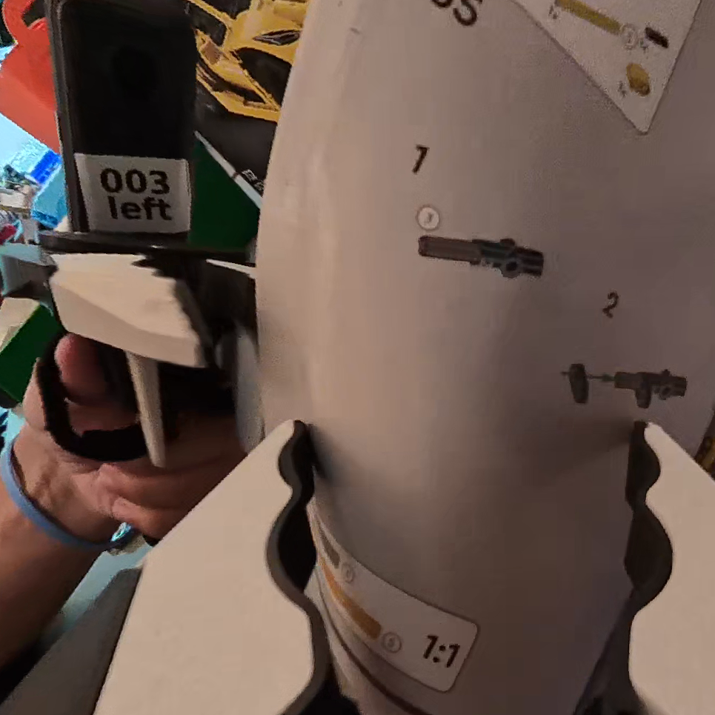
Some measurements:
[request] pixel <318, 706> vs pixel <13, 11>, which is further away
[reply] pixel <13, 11>
[request] Quick one: depth of pixel <90, 530>? Measure in millimeters. Just the number.
[reply] 370
[request] Seen from the camera, which is farther off, pixel <51, 211> or pixel <318, 356>?
[reply] pixel <51, 211>
